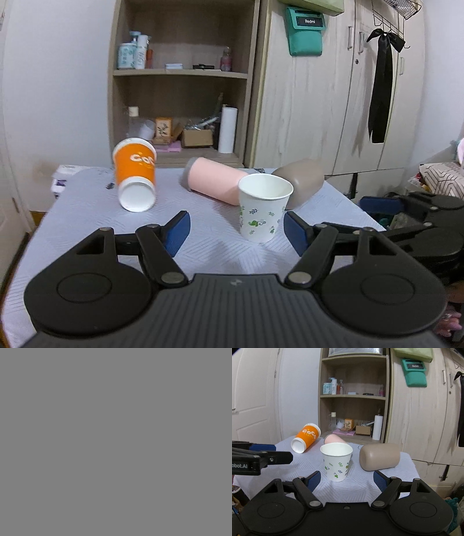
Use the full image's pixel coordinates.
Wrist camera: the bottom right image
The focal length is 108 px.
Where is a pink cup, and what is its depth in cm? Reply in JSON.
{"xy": [333, 439], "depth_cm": 35.2}
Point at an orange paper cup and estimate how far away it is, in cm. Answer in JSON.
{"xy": [306, 437], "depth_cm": 37.1}
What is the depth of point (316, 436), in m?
0.43
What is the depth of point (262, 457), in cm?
9.4
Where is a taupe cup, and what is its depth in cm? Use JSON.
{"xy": [380, 456], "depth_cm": 26.7}
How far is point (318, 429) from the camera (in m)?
0.44
